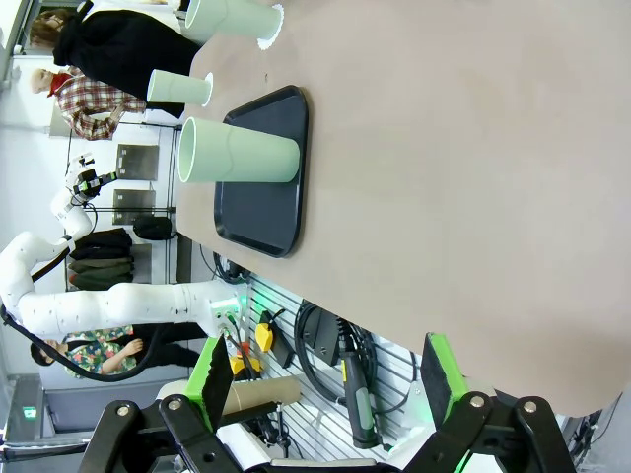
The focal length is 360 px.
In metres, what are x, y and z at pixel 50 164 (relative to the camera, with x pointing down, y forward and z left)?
(-0.921, 3.153, 3.003)

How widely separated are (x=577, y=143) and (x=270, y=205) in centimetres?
45.8

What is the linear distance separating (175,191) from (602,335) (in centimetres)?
445.1

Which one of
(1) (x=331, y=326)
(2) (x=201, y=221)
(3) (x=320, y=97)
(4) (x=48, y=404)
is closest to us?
(3) (x=320, y=97)

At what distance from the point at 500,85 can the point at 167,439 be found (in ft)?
1.078

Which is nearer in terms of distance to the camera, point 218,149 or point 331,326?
point 218,149

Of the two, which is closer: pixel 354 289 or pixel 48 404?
pixel 354 289

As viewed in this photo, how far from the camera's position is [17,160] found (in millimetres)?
2896

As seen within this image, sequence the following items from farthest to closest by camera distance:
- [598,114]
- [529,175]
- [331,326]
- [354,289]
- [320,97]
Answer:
[331,326], [320,97], [354,289], [529,175], [598,114]

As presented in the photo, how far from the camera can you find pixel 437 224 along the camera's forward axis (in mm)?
322

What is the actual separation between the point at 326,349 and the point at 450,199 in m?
0.456

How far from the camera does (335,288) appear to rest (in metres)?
0.445

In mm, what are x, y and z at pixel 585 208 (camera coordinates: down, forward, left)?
(-27, 208, -196)

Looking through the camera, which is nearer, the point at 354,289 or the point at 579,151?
the point at 579,151

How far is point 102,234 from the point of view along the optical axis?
11.640ft

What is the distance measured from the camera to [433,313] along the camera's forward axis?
0.326 meters

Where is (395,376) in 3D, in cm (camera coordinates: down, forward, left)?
(21.9, 56.0, -13.1)

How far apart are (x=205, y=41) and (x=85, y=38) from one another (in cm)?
69.1

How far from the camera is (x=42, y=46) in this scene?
1.258m

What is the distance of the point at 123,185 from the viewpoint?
3.736 m

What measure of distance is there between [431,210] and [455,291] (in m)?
0.080

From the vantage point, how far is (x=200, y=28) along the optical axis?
51.1cm

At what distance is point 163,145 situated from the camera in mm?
3915
